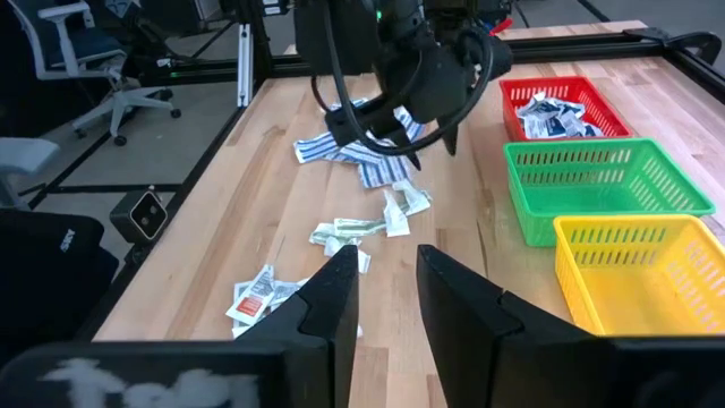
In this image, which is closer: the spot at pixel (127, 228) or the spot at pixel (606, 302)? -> The spot at pixel (606, 302)
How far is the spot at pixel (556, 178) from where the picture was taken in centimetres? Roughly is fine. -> About 41 cm
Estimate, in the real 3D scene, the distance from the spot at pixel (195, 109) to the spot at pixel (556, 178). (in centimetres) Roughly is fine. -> About 268 cm
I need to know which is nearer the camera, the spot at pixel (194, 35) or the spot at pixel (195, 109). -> The spot at pixel (195, 109)
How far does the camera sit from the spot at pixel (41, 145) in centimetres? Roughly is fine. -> About 77 cm
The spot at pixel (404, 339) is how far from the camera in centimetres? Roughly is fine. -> About 31 cm
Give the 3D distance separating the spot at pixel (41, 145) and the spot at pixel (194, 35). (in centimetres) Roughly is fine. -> About 324 cm
